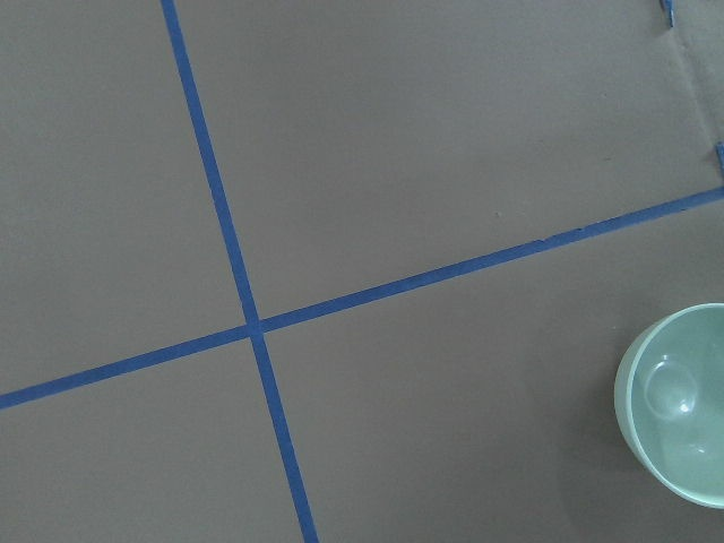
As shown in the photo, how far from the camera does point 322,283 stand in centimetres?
40.8

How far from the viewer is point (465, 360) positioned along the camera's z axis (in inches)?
16.04

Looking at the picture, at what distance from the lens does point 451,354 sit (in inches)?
16.03

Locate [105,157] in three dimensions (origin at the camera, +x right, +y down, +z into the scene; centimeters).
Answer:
(-20.0, -9.1, 41.1)

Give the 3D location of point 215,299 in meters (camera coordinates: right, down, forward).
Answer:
(-0.112, 0.020, 0.403)

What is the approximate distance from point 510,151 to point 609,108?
0.092 m

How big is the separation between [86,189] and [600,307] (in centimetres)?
41.3

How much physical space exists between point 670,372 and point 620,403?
0.197ft

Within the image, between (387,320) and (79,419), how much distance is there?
0.790 ft

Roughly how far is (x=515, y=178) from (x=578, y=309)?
11.6 cm

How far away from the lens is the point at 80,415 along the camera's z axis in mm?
389

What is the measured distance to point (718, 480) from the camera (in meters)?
0.379

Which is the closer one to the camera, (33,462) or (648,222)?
(33,462)

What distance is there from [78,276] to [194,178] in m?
0.115

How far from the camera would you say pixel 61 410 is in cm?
38.9

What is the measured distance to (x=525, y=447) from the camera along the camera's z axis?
40.2 centimetres

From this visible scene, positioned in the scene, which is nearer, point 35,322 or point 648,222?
point 35,322

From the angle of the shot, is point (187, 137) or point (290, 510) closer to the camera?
point (290, 510)

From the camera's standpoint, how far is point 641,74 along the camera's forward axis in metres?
0.438

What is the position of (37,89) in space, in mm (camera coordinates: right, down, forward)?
(-256, -146, 414)

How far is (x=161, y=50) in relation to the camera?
421mm
